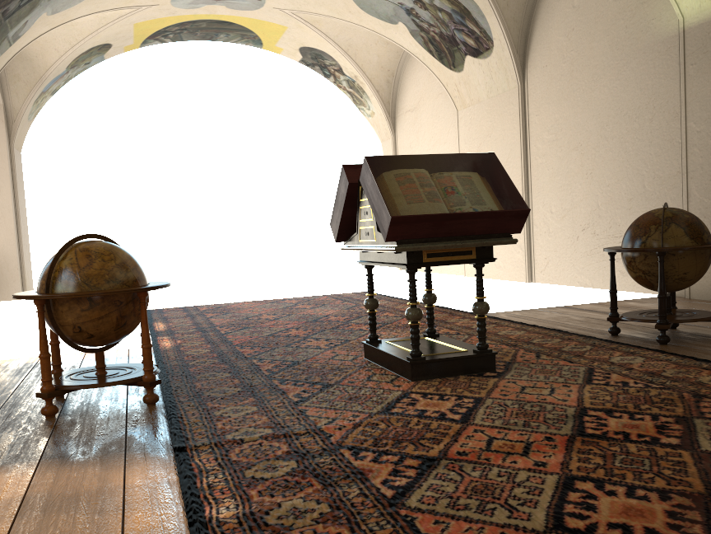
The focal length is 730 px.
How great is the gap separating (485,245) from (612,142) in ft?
25.7

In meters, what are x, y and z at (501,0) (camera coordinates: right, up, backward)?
(2.92, 5.32, -14.80)

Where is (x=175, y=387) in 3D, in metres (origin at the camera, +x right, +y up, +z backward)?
(-1.62, -1.09, -6.52)

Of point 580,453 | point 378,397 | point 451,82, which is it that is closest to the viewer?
point 580,453

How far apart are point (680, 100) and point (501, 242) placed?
260 inches

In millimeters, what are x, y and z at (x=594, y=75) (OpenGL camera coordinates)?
(4303, 3441, -13311)

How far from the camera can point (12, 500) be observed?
3867mm

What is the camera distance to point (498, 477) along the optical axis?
3.75m

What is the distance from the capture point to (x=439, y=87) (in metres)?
19.7

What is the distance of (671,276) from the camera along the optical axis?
24.8 ft

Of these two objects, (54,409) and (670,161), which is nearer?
(54,409)

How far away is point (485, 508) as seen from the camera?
11.0 feet

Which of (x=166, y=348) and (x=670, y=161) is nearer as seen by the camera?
(x=166, y=348)

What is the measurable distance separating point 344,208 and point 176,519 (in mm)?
4100

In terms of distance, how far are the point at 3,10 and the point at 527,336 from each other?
1146cm

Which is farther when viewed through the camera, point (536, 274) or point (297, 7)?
point (297, 7)

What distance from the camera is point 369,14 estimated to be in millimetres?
18214

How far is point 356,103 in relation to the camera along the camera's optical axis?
24.1m

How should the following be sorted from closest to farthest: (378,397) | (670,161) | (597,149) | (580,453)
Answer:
(580,453) < (378,397) < (670,161) < (597,149)

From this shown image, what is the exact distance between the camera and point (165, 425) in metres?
5.28

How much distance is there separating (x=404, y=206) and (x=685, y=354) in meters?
3.13

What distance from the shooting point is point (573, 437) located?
437cm

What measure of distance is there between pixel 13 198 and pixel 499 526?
19.7 metres
